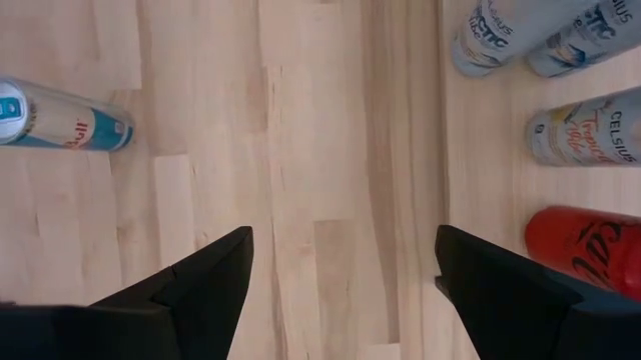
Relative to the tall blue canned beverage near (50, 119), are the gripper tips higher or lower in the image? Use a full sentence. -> In the image, the gripper tips appear lower than the tall blue canned beverage near (50, 119).
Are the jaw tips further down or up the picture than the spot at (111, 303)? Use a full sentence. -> The jaw tips are further up in the picture.
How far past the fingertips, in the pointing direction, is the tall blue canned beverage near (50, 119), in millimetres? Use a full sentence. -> Moving straight along its axis, the tool tip reaches the level of the tall blue canned beverage near (50, 119) after 155 millimetres.
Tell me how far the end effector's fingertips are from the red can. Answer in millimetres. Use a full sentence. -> Measured at the fingertips, my distance to the red can is 245 millimetres.
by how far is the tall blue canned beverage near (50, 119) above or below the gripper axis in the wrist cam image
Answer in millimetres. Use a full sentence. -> The up/down move of the end effector in its own frame that lines it up with the tall blue canned beverage near (50, 119) is 14 millimetres up.
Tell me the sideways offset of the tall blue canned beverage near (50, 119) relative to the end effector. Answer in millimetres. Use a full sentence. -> The lateral shift required before the jaws line up with the tall blue canned beverage near (50, 119) is 220 millimetres left.
